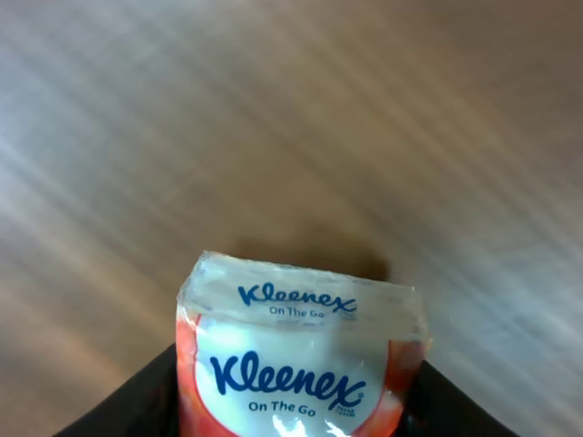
**Question:** Could you estimate how far the packet at (300, 339) is from the fingertips of the gripper, in cm?
**Answer:** 3.1 cm

